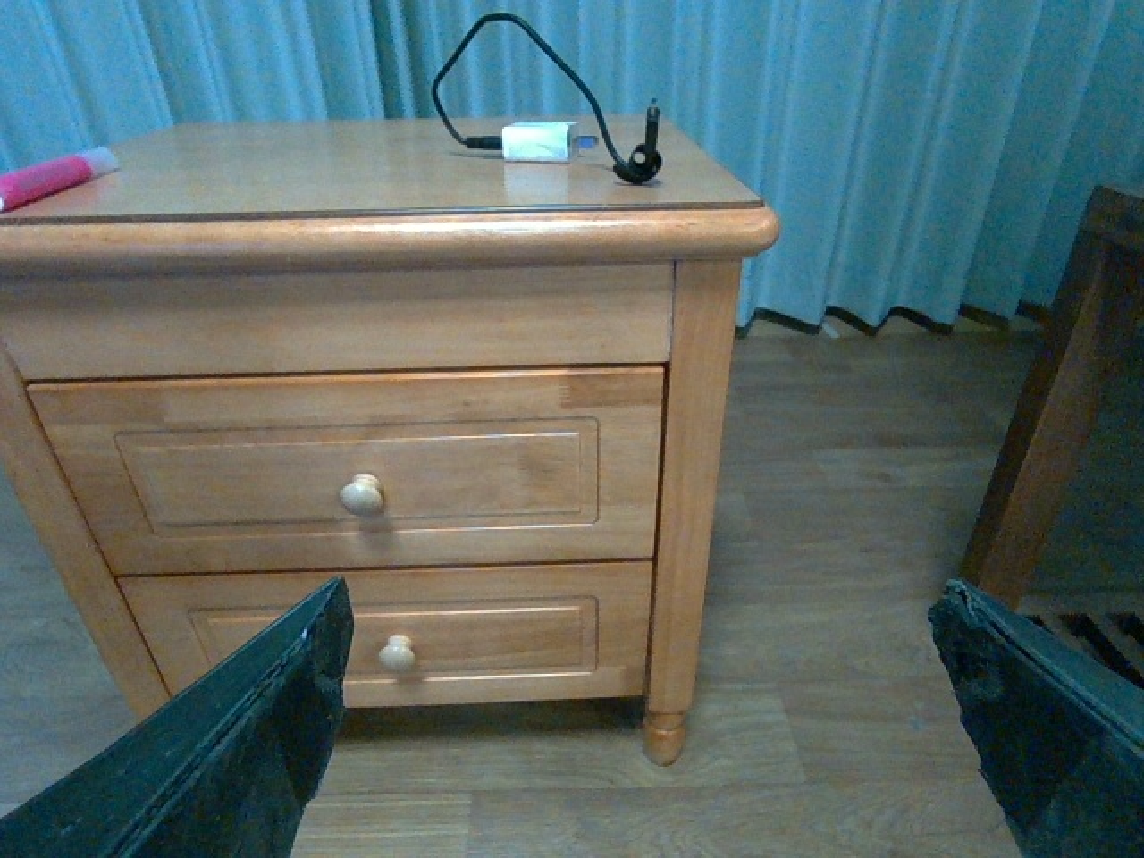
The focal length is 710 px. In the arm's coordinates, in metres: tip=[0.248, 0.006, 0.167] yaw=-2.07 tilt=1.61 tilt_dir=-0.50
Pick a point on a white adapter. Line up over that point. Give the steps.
White adapter: pixel (538, 142)
Going straight down, the gripper lands: below the picture
Offset right in the picture ≈ -0.033 m
Offset up in the picture ≈ 0.437 m
Picture right, in the arm's axes = (cos(yaw), sin(yaw)) = (cos(-2.07), sin(-2.07)) = (-0.479, -0.878)
Picture up, in the arm's axes = (-sin(yaw), cos(yaw)) = (0.878, -0.479)
Move = offset right * picture right + offset up * picture up = -0.033 * (-0.479, -0.878) + 0.437 * (0.878, -0.479) = (0.399, -0.180) m
Target = tip + move = (0.248, 0.006) + (0.399, -0.180) = (0.647, -0.174) m
Length of the move = sqrt(0.399^2 + (-0.180)^2) = 0.438 m
Already lined up (within 0.02 m)? 0.438 >= 0.02, so no
